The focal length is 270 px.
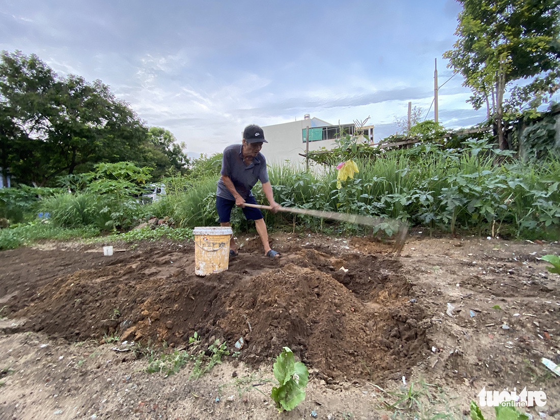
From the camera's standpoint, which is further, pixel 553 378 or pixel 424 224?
pixel 424 224

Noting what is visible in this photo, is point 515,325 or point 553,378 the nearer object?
point 553,378

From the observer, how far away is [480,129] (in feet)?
17.7

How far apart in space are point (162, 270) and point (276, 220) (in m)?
1.91

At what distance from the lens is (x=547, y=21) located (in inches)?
221

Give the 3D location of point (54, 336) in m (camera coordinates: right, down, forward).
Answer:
(-1.47, 0.82, 1.78)

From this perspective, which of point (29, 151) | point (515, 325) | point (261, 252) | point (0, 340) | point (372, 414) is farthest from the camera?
point (29, 151)

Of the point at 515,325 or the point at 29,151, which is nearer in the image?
the point at 515,325

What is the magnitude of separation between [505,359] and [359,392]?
0.71 m

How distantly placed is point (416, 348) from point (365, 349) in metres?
0.26

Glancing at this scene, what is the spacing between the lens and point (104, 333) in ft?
5.88

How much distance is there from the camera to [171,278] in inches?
93.7

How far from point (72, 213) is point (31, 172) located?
39.2 feet

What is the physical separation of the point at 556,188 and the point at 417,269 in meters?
1.95

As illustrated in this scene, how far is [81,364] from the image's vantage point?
1491mm

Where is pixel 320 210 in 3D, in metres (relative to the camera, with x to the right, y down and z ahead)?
(0.59, 0.00, 3.95)

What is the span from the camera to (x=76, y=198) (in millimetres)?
6168

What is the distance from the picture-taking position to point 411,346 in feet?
4.88

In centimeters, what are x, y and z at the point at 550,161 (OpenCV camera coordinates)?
(438, -78, 444)

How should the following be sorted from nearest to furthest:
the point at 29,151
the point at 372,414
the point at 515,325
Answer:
the point at 372,414 → the point at 515,325 → the point at 29,151

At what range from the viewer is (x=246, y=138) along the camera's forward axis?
9.43ft

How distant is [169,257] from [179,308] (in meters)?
1.66

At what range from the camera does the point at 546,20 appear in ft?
18.4
